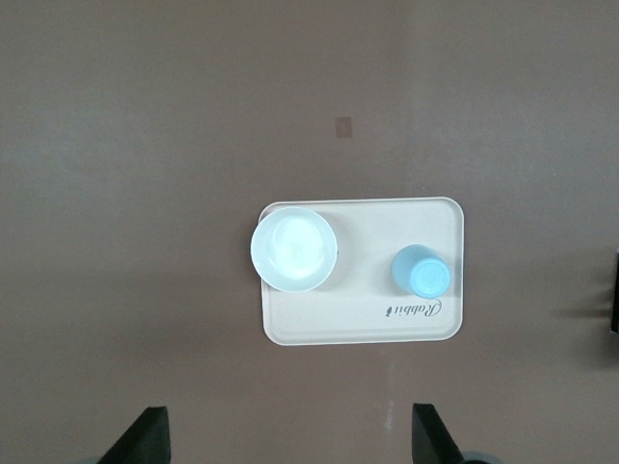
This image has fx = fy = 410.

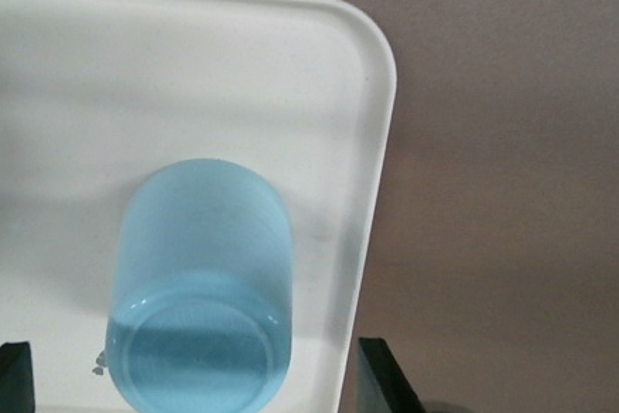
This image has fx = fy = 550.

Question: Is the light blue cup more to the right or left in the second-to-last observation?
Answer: right

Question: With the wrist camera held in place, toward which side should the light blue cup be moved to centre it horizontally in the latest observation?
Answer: right

